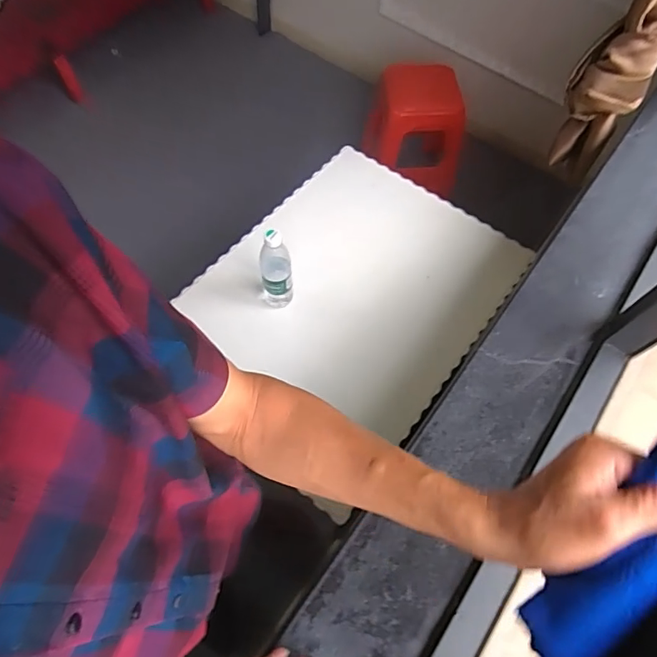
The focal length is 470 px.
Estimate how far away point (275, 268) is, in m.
0.946
